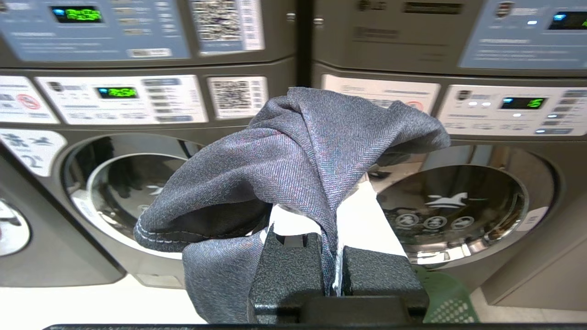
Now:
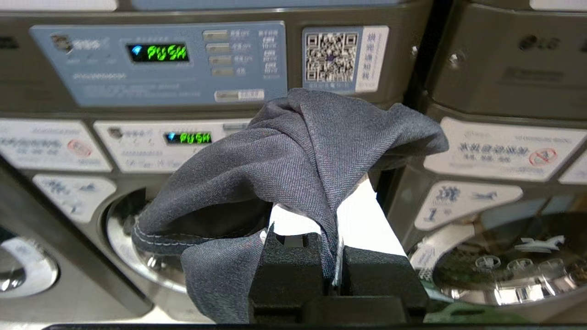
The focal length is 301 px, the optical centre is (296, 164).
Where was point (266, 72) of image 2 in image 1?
[167, 33]
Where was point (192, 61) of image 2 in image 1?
[106, 21]
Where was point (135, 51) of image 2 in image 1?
[58, 12]
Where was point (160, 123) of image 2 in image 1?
[91, 78]
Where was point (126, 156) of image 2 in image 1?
[68, 110]
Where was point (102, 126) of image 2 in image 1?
[43, 81]
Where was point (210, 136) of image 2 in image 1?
[136, 90]
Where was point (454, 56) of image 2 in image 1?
[319, 19]
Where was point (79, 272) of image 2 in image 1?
[47, 229]
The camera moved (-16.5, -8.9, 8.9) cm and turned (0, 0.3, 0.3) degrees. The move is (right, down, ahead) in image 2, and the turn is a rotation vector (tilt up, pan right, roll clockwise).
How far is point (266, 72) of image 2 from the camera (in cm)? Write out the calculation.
Match in image 1: (167, 33)
Lens distortion: small
With the camera's turn undone = (167, 33) rotated by (0, -0.3, -0.3) degrees = (164, 33)
Parallax in x = 164 - 266 = -102 px
Pixels from centre = 164 - 296 = -132 px
Depth = (focal length * move right - pixels from centre * move ahead) / parallax = (301 * (-16.5) - (-132) * 8.9) / (-102) = (-4966.5 - (-1174.8)) / (-102) = -3791.7 / (-102) = 37.2 cm
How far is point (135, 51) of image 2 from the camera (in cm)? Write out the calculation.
Match in image 1: (58, 12)
Lens distortion: small
With the camera's turn undone = (58, 12) rotated by (0, -0.3, -0.3) degrees = (55, 13)
Parallax in x = 55 - 135 = -80 px
Pixels from centre = 55 - 296 = -241 px
Depth = (focal length * move right - pixels from centre * move ahead) / parallax = (301 * (-16.5) - (-241) * 8.9) / (-80) = (-4966.5 - (-2144.9)) / (-80) = -2821.6 / (-80) = 35.3 cm
